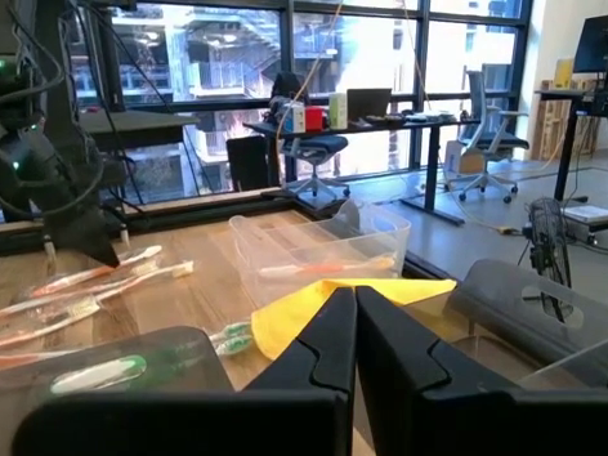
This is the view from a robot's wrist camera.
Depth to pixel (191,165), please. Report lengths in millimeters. Its depth is about 3458 millimeters.
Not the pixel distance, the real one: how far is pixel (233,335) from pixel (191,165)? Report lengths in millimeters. Around 3211 millimeters.
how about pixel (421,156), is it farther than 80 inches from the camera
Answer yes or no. yes
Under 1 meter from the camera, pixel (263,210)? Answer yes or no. yes
